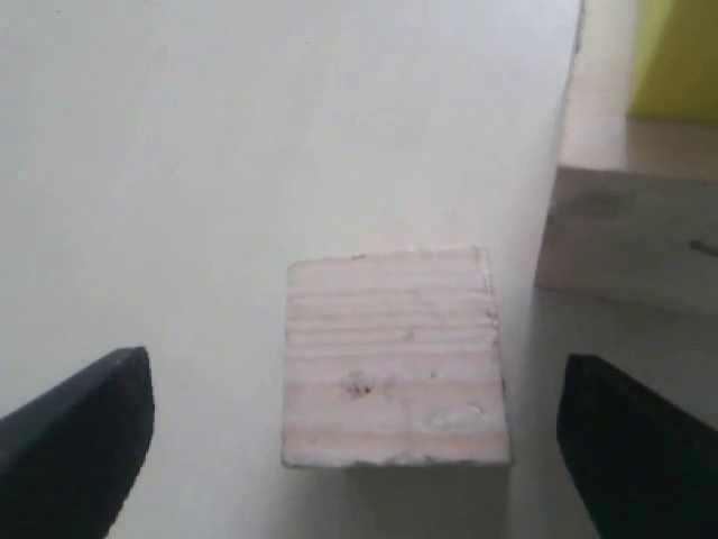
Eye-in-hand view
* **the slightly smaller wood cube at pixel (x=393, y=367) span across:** 1.9 in
